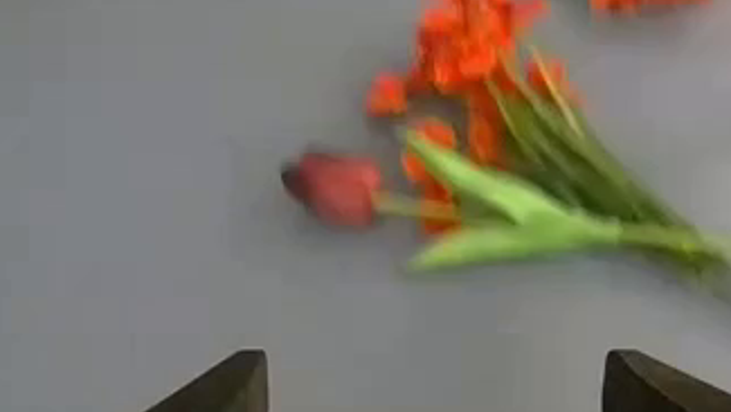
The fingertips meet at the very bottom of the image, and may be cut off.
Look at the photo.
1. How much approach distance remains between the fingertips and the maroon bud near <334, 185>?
I'd say 23 centimeters.
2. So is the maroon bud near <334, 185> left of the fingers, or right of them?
My answer: left.
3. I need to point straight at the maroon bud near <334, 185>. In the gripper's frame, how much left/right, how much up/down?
Move 3 centimeters to the left and 3 centimeters down.
